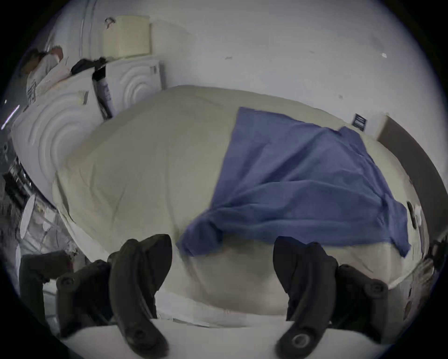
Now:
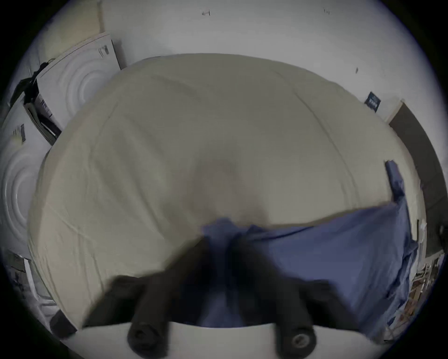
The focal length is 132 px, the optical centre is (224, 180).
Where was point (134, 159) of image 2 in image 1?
[202, 121]
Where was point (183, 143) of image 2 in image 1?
[224, 119]
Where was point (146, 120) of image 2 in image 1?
[204, 112]
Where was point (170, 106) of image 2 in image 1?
[215, 110]
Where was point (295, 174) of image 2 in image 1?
[269, 130]
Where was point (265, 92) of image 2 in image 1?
[262, 110]
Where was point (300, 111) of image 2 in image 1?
[279, 117]
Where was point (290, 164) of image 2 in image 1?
[267, 128]
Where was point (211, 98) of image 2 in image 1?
[235, 110]
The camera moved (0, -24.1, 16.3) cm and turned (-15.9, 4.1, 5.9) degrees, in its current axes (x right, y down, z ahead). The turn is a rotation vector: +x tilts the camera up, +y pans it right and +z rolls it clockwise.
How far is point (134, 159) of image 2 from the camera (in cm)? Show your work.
In image 1: (202, 121)
Lens distortion: too large to triangulate
Depth ≈ 14.7 cm
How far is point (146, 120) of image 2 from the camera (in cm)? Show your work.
In image 1: (204, 112)
Lens distortion: too large to triangulate
Depth ≈ 18.2 cm
